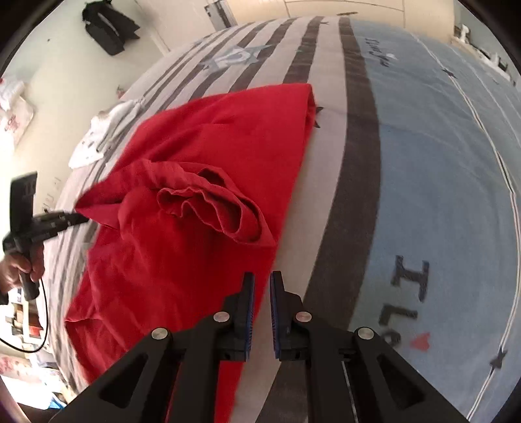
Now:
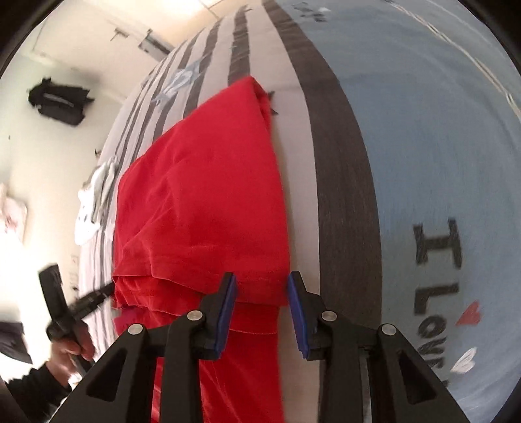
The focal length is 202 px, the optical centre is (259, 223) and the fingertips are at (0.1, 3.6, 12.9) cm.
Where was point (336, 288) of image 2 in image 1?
[324, 285]
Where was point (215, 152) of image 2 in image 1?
[252, 131]
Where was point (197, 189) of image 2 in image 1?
[224, 153]
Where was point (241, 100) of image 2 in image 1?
[293, 100]
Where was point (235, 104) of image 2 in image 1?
[285, 101]
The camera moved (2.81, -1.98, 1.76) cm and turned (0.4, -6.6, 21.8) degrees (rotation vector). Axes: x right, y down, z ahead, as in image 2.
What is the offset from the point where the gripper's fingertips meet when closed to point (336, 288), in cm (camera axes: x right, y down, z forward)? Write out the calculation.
Match in image 1: (324, 285)
Lens distortion: too large to triangulate
Depth by eye ≈ 11.4 cm
Right of the camera ≈ 4.7 cm
Down from the camera ≈ 4.1 cm
Offset = (right, down, depth) - fingertips = (4.7, 4.1, 11.4) - (0.1, 3.6, 12.9) = (4.6, 0.5, -1.5) cm
Would closing now pinch that exact spot? maybe
